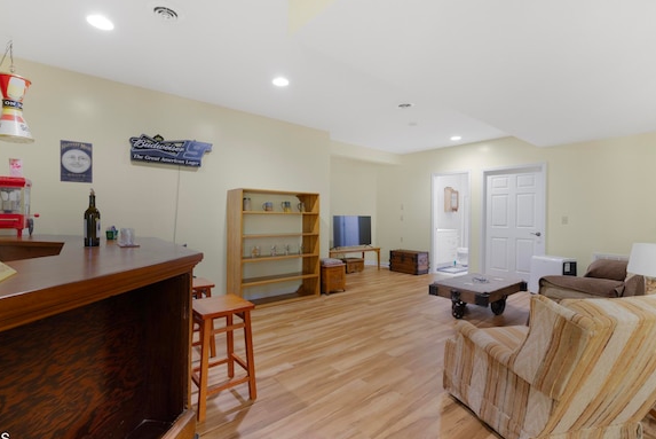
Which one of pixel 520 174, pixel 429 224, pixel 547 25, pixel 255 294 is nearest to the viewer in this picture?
pixel 547 25

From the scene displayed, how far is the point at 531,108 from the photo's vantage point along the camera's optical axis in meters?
3.41

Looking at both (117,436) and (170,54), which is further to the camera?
(170,54)

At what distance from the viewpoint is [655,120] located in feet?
13.1

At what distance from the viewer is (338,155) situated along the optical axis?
6143 mm

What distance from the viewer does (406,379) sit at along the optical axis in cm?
244

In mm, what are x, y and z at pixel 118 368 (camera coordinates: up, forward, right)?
(-524, 1107, -740)

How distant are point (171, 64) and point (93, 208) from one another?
73.7 inches

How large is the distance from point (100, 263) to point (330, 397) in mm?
1759

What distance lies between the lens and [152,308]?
1198mm

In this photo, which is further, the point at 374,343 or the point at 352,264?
the point at 352,264

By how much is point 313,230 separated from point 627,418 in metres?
3.67

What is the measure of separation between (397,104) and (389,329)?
271cm

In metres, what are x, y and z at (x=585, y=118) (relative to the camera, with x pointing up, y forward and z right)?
(1.17, 3.82, 2.97)

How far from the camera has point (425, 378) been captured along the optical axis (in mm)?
2464

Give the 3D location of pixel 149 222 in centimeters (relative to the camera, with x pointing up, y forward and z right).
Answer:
(-4, 361, -206)

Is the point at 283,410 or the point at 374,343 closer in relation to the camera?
the point at 283,410

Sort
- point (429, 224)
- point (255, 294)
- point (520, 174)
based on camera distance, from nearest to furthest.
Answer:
point (255, 294)
point (520, 174)
point (429, 224)

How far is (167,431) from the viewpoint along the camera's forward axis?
1.05 m

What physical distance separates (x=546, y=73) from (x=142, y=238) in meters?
3.21

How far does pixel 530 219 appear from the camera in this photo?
5630mm

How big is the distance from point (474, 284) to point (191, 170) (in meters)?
3.68

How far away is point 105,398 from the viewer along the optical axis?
3.46ft
